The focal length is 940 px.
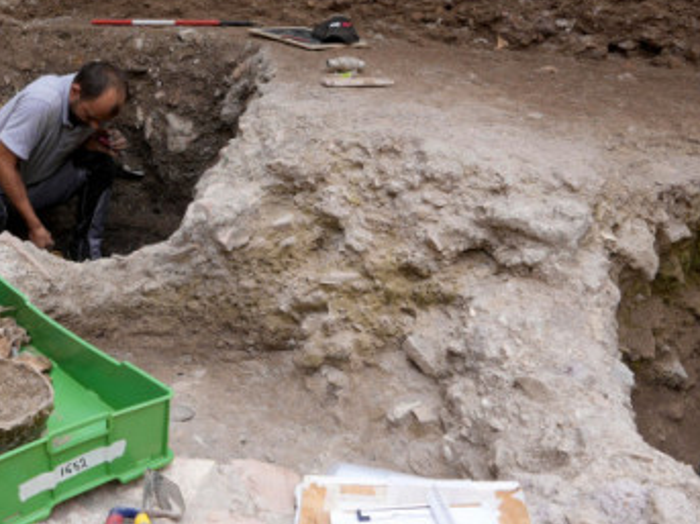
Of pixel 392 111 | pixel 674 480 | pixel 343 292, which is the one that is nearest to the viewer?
pixel 674 480

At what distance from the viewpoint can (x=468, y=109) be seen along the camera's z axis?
4.55 metres

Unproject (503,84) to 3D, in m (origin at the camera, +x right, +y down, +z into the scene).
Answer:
(0.74, -0.91, 5.06)

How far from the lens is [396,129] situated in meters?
4.08

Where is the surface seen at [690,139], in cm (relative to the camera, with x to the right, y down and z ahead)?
(141, -54, 450)

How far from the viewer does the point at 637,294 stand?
13.9 feet

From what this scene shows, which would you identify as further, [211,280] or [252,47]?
[252,47]

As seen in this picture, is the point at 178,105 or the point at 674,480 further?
the point at 178,105

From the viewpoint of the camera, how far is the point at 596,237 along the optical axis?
148 inches

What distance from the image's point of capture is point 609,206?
3.86 m

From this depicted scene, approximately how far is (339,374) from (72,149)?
7.19 feet

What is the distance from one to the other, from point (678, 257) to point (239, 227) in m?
1.90

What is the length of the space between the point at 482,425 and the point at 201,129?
284 centimetres

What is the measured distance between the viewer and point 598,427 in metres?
2.95

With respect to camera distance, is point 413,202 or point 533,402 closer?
point 533,402

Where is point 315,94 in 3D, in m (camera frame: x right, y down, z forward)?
(-0.18, -0.81, 4.57)

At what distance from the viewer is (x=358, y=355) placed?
3.63 meters

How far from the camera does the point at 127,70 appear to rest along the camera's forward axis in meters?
5.50

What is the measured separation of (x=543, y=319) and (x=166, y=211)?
293 centimetres

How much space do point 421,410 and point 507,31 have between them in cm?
299

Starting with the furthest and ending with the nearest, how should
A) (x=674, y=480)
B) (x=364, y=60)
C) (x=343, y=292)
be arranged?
(x=364, y=60) > (x=343, y=292) > (x=674, y=480)

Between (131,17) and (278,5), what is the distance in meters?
0.98

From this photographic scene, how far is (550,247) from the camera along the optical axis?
11.8ft
